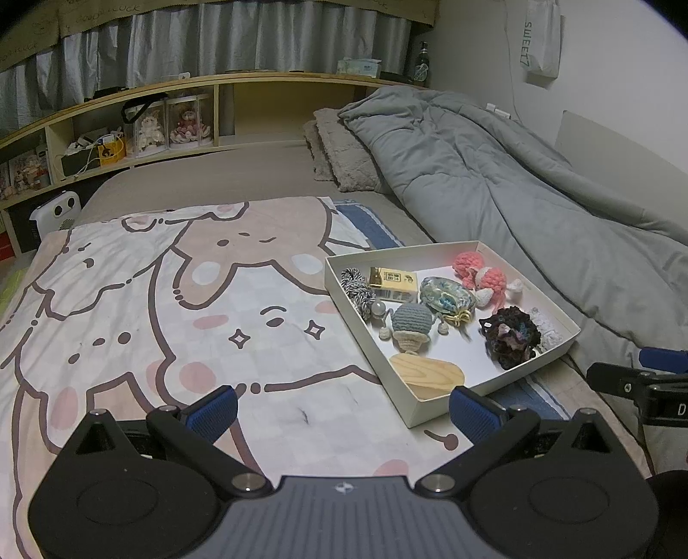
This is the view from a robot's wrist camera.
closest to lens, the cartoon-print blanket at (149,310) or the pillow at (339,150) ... the cartoon-print blanket
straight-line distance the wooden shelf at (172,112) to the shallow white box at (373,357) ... 1.206 m
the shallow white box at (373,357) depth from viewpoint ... 0.363 m
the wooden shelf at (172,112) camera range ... 0.918 m
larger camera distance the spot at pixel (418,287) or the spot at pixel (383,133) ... the spot at pixel (383,133)
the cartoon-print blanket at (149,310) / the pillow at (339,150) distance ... 0.723 m
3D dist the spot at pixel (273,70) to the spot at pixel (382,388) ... 1.412 m
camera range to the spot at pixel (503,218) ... 0.562 m
